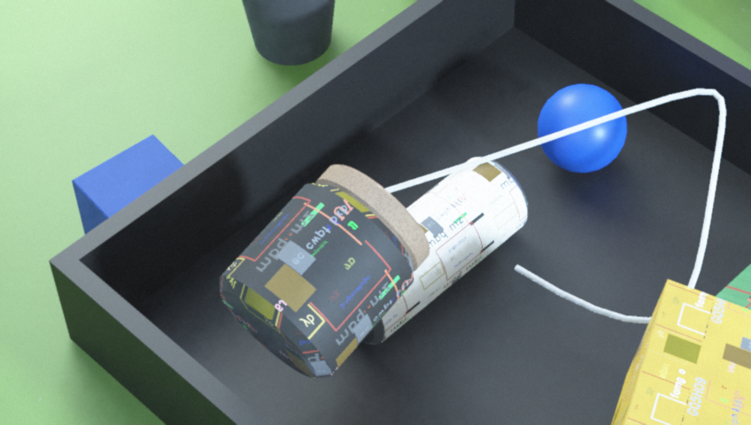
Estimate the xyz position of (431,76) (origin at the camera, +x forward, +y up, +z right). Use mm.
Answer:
(1155, 92, 38)

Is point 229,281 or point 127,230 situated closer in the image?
point 229,281

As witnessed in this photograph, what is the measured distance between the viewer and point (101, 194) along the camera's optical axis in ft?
3.391

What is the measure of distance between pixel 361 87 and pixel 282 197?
3.46 inches

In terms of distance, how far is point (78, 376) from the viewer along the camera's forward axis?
3.331ft

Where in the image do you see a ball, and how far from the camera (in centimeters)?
(587, 141), 106.7 centimeters

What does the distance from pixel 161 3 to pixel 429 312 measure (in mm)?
343

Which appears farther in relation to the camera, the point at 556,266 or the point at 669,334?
the point at 556,266

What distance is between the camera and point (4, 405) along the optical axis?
100.3cm

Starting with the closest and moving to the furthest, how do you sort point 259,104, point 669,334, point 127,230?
point 669,334, point 127,230, point 259,104

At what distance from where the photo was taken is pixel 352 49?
108.5 centimetres

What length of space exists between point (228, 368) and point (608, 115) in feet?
0.908

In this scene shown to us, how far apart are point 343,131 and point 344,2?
15.2cm

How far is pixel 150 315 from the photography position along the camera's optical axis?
3.413 feet

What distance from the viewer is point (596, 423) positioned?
97.9cm

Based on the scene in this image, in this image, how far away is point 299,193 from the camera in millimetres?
940

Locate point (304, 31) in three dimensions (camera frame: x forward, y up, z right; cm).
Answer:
(115.7, 12.3, -4.8)

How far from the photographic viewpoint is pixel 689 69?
108.6 centimetres
